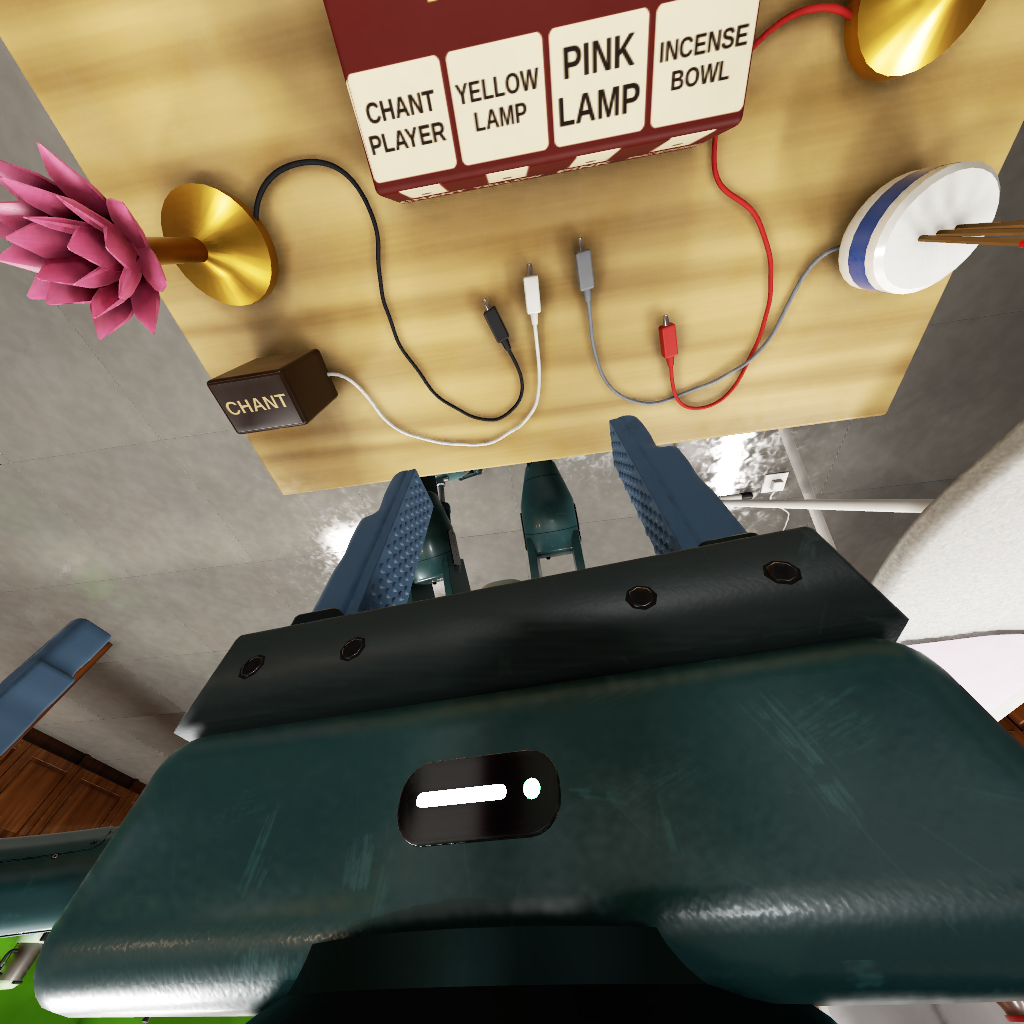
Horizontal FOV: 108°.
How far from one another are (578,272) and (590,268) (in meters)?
0.011

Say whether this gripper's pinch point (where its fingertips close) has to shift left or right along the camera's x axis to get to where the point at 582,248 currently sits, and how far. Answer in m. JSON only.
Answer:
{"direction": "right", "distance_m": 0.059}

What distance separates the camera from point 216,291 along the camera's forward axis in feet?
1.068

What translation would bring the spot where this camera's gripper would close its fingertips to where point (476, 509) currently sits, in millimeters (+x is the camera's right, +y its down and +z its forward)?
(-143, 9, 1326)

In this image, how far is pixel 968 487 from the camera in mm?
395

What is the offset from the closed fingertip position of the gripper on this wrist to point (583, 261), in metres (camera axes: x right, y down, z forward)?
(0.061, -0.198, 0.169)

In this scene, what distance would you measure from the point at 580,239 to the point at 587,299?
0.151ft

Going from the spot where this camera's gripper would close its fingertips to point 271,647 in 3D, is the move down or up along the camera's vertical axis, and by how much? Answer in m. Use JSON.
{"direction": "down", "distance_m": 0.045}

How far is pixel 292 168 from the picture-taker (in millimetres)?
293

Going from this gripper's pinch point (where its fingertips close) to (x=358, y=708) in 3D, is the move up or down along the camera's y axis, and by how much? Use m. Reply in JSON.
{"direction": "down", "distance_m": 0.049}

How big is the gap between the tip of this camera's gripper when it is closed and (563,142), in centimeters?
23.4

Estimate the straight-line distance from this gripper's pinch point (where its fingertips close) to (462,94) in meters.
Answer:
0.246

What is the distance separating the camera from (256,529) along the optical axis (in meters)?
1.527

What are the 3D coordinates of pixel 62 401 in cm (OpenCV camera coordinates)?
(-146.6, -36.0, 120.6)

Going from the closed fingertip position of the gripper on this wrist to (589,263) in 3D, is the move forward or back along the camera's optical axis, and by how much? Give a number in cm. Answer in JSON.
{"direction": "forward", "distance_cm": 16.9}

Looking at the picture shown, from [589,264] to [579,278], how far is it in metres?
0.013

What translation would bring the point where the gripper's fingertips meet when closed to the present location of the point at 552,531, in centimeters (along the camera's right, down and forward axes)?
(7.6, 5.6, 55.2)

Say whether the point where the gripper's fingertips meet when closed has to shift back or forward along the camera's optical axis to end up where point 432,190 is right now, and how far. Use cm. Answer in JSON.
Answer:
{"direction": "forward", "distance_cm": 11.5}

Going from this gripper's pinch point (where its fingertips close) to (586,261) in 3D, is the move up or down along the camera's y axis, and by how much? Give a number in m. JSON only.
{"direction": "up", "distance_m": 0.198}

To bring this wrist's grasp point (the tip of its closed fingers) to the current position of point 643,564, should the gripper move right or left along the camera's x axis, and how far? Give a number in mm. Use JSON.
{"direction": "right", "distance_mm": 21}
